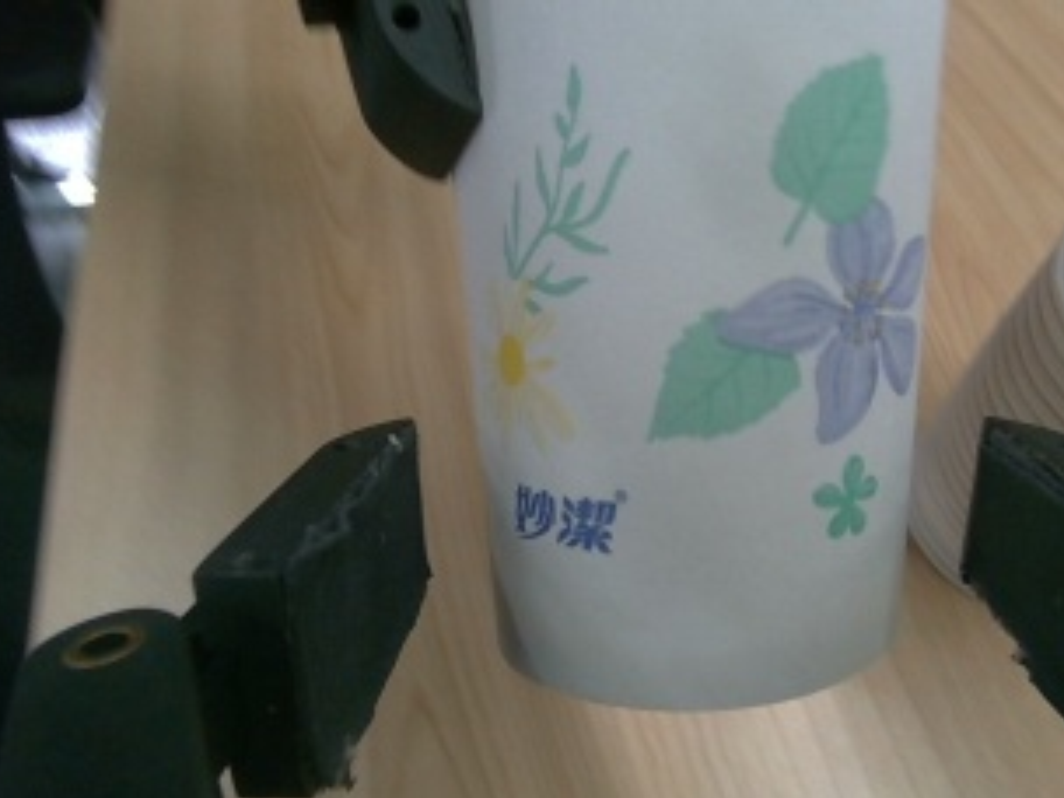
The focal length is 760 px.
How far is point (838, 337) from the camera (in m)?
0.094
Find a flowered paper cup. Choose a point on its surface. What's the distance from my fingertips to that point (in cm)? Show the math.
Where the fingertips would meet: pixel (688, 463), depth ~ 11.2 cm
Flowered paper cup: pixel (694, 169), depth ~ 9.0 cm
Forward = object depth - fingertip depth = 9.0 - 11.2 = -2.2 cm
Right of the fingertips ~ -0.1 cm
Down from the fingertips ~ -3.6 cm
Straight-line distance = sqrt(forward**2 + right**2 + down**2) = sqrt((-2.2)**2 + (-0.1)**2 + (-3.6)**2) = 4.2 cm
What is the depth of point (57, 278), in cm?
43.8
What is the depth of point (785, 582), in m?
0.105
